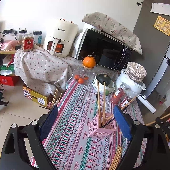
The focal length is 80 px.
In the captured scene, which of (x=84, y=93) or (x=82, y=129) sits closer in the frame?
(x=82, y=129)

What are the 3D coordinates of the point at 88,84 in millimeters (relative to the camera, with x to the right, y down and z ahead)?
(23, -5, 590)

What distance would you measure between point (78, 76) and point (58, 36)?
339 mm

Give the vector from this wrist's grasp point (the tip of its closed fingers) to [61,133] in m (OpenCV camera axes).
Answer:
(-0.095, 0.151, 0.133)

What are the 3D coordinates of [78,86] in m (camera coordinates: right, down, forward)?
(-0.044, 0.009, 0.534)

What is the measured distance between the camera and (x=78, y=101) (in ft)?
1.429

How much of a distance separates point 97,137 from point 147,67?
0.757 meters

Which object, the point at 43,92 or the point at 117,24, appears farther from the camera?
the point at 43,92

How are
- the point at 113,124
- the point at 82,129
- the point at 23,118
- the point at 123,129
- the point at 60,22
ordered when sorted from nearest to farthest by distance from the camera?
the point at 123,129
the point at 113,124
the point at 82,129
the point at 60,22
the point at 23,118

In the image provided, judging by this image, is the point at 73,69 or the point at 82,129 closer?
the point at 82,129

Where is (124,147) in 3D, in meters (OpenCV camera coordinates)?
(0.192, 0.301, 0.268)

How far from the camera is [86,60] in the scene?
1.596ft

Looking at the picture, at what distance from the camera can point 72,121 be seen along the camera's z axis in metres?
0.325

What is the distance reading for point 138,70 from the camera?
0.465 m

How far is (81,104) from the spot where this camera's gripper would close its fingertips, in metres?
0.299

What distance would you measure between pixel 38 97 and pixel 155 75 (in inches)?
41.45

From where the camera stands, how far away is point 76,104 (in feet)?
1.349

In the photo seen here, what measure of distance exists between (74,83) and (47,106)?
33.9 cm

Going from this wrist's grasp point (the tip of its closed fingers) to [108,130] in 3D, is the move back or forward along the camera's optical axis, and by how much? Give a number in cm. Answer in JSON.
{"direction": "forward", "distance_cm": 11.4}

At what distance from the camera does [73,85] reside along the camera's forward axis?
51.8cm

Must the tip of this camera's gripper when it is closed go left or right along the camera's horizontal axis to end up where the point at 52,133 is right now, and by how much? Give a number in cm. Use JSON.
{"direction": "left", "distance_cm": 12.5}

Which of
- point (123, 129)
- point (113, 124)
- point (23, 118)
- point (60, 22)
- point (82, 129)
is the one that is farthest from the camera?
point (23, 118)

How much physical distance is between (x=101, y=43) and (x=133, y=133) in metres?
0.594

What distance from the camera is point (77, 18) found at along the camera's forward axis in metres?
0.621

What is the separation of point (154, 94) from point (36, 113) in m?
1.149

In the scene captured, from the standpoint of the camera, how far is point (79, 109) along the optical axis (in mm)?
394

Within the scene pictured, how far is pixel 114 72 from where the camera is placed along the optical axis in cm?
75.2
